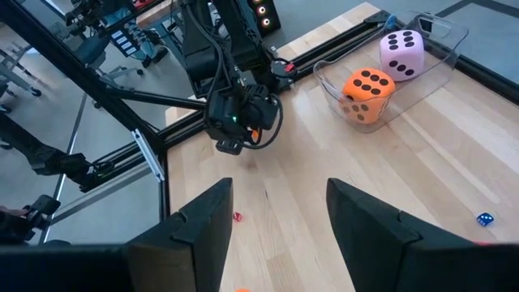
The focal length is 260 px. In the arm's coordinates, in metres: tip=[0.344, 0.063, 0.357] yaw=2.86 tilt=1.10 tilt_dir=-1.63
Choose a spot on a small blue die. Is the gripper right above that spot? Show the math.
Small blue die: pixel (485, 218)
Spot straight below the gripper: below the picture
Error right in the picture ≈ 0.189 m
Error up in the picture ≈ 0.107 m
Picture right, in the arm's axes = (cos(yaw), sin(yaw)) = (cos(2.86), sin(2.86)) = (-0.961, 0.278)
Picture up, in the arm's axes = (-sin(yaw), cos(yaw)) = (-0.278, -0.961)
Move = error right × picture right + error up × picture up = 0.189 × (-0.961, 0.278) + 0.107 × (-0.278, -0.961) = (-0.211, -0.050) m
Goal = tip + move = (0.344, 0.063) + (-0.211, -0.050) = (0.133, 0.013) m
Distance to move = √((-0.211)² + (-0.050)²) = 0.217 m
Lined up (within 0.02 m)? 0.217 ≥ 0.02, so no
